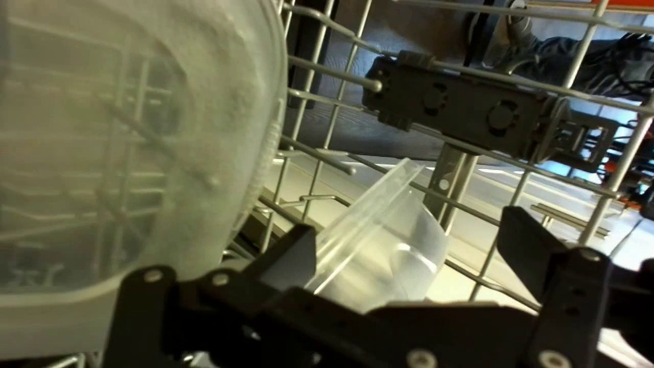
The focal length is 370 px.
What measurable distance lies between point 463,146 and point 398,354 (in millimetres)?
219

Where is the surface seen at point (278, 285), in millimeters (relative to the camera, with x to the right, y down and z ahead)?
(-13, 26, 96)

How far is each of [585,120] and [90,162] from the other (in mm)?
243

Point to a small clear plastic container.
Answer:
(388,251)

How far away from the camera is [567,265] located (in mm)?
114

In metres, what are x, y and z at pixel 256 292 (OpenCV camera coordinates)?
(-0.019, 0.029, 0.099)

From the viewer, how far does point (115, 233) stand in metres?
0.134

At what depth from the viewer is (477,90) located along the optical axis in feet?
0.851

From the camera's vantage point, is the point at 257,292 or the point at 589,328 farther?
the point at 257,292

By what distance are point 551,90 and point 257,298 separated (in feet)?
0.708

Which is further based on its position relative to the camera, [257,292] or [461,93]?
[461,93]

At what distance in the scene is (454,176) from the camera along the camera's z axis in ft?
0.911

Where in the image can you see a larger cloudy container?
(224, 122)

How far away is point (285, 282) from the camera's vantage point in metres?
0.097

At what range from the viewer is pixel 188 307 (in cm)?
9.4

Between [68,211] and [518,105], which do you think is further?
[518,105]

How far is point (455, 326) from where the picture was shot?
8.9cm

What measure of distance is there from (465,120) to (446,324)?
20.3 centimetres

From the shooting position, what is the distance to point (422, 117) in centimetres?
28.4
